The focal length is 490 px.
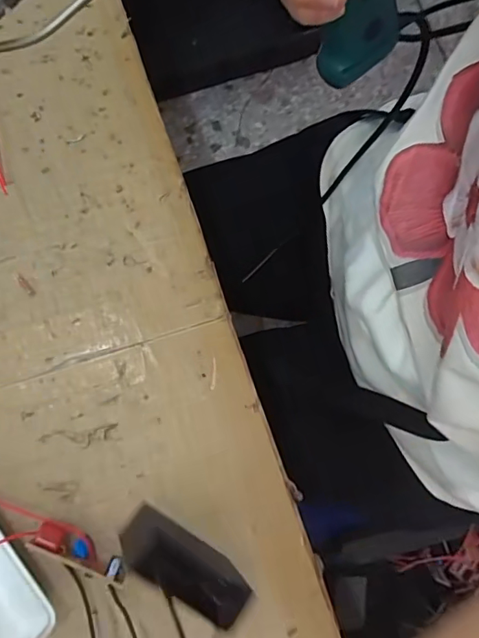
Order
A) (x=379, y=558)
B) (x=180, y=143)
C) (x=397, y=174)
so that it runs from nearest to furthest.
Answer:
(x=397, y=174), (x=379, y=558), (x=180, y=143)

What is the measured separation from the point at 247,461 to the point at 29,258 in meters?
0.15

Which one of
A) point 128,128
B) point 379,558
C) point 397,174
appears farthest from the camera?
point 379,558

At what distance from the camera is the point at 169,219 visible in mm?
257

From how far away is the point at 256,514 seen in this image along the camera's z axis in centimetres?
24.0

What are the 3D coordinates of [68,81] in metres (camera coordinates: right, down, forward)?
(-0.097, -0.134, 0.264)

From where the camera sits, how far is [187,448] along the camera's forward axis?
240 millimetres

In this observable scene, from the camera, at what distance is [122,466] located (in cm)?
23.4

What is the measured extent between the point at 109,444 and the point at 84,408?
0.069 feet

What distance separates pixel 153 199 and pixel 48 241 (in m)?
0.06

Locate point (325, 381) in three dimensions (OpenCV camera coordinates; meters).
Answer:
(0.086, 0.063, 0.524)

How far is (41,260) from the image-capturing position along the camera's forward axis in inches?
9.67

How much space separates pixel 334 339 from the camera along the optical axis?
1.709ft

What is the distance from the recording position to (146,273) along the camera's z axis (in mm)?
250

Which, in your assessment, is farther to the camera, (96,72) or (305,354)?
(305,354)

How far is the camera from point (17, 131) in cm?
25.6

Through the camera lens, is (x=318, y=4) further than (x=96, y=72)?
No

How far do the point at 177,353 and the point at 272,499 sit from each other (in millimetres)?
83

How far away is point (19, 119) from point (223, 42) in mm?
937

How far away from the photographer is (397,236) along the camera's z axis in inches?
12.47

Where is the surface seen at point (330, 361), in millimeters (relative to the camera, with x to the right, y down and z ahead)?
(91, 43, 523)

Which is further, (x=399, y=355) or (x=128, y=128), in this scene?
(x=399, y=355)

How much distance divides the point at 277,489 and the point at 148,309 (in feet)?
0.35
